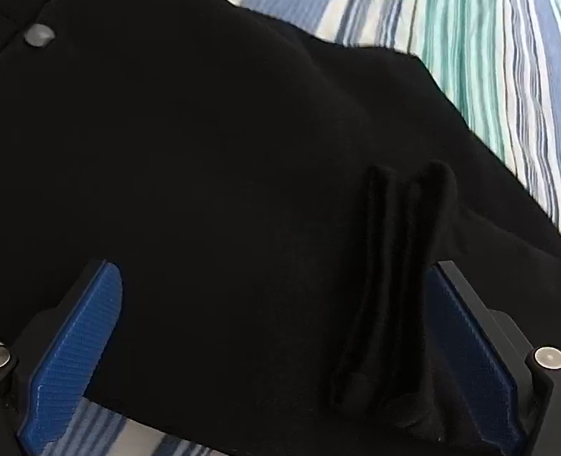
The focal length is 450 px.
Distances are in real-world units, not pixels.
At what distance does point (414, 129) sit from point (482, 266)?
8.8cm

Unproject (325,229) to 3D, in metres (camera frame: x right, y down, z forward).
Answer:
(0.019, 0.001, 0.193)

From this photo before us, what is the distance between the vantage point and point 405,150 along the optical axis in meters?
0.239

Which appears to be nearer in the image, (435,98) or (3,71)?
(3,71)

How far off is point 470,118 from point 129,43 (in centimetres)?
26.8

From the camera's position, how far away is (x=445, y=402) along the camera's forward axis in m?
0.177

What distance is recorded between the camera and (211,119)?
0.586ft

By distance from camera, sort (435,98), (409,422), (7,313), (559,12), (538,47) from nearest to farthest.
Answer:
(7,313) < (409,422) < (435,98) < (538,47) < (559,12)

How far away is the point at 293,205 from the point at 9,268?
11.5 centimetres

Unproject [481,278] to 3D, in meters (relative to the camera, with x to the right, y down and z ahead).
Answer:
(0.108, 0.031, 0.224)

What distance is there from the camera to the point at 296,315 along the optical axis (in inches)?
6.68

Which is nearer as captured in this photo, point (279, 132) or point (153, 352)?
point (153, 352)

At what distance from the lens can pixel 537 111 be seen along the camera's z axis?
388mm

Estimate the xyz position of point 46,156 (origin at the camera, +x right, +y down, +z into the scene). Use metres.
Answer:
(-0.081, -0.022, 0.138)

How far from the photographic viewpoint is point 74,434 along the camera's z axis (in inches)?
5.65

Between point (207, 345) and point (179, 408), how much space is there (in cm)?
2.4

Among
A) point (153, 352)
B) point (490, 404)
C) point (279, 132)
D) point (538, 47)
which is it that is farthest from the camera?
point (538, 47)

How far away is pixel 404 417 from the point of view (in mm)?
161

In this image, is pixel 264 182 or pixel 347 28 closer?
pixel 264 182

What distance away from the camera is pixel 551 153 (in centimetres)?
36.9

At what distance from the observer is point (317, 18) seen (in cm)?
28.6

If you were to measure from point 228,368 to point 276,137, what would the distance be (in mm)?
101

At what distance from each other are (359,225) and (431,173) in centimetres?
5.2
